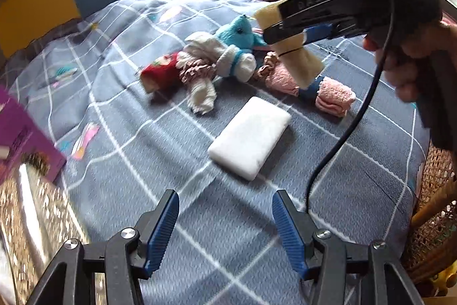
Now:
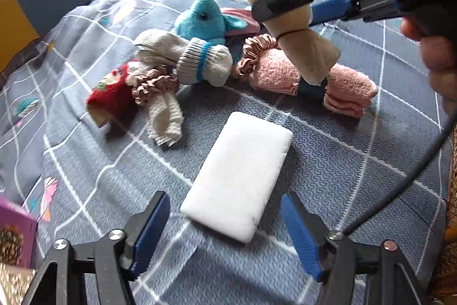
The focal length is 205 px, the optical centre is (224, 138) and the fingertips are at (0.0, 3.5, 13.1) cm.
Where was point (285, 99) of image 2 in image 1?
[289, 98]
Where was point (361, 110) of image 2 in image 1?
[342, 111]
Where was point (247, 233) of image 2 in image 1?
[252, 173]
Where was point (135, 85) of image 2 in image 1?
[184, 68]
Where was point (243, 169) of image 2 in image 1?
[255, 130]
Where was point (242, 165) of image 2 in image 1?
[255, 128]
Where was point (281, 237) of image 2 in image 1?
[275, 181]
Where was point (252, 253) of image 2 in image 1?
[254, 188]
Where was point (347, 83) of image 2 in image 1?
[333, 90]
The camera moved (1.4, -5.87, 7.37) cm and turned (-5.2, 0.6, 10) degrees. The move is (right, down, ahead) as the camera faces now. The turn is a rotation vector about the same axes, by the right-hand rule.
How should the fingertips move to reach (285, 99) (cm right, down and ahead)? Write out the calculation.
Match in image 1: (289, 98)
Lens distortion: too large to triangulate
Depth by eye ≈ 20.4 cm
Right of the camera ≈ 6.3 cm
Down from the camera ≈ -4.0 cm
Offset = (right, down, depth) − fingertips = (6.3, -4.0, 20.4) − (0.0, 3.5, 13.1) = (6.3, -7.5, 7.3) cm
Between the fingers? no
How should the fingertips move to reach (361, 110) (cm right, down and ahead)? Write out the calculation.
Match in image 1: (342, 111)
Lens distortion: too large to triangulate
Depth by eye ≈ 16.3 cm
Right of the camera ≈ 13.1 cm
Down from the camera ≈ -2.7 cm
Offset = (right, down, depth) − fingertips = (13.1, -2.7, 16.3) − (0.0, 3.5, 13.1) = (13.1, -6.2, 3.2) cm
Between the fingers? no
